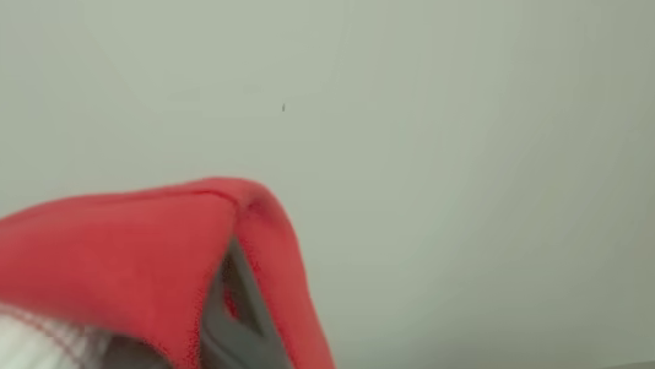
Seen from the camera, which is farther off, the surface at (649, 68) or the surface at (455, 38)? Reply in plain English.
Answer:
Farther: the surface at (649, 68)
